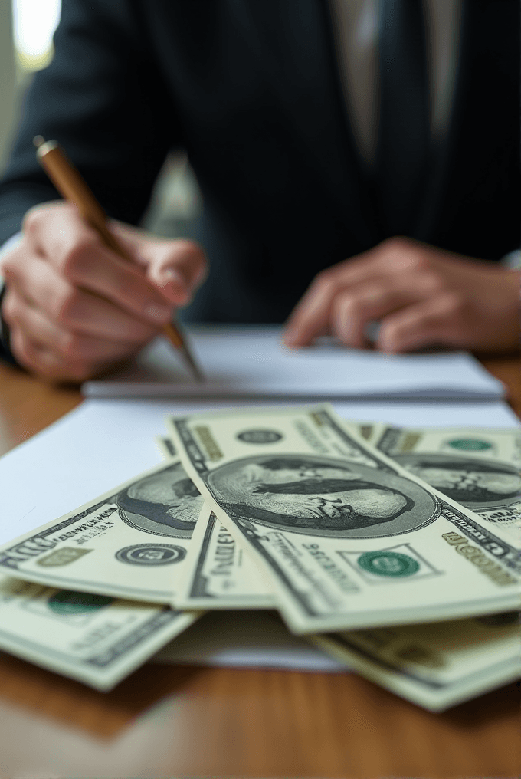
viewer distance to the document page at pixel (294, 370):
475 millimeters
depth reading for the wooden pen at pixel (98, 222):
450 millimeters
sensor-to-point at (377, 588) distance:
259 millimeters
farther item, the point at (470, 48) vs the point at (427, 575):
the point at (470, 48)
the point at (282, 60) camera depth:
644 millimeters
